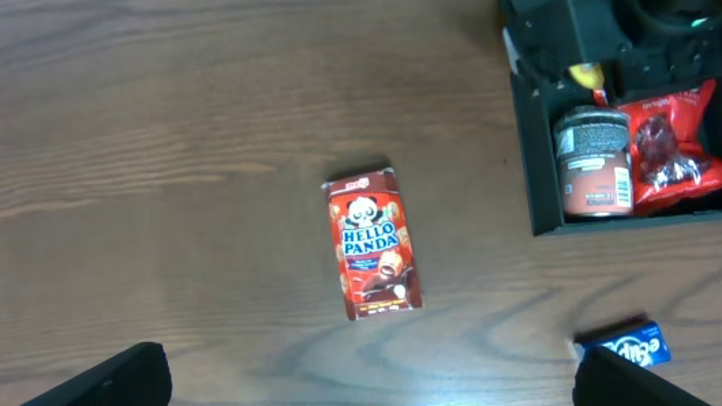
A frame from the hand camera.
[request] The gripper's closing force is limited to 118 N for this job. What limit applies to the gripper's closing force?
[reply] 118 N.
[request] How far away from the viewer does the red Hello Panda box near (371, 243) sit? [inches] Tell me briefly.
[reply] About 17.5 inches.
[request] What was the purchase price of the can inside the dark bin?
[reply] The photo cannot show its price.
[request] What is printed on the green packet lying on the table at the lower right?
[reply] That packet is blue, not green.
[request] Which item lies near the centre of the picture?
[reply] A Hello Panda snack box.
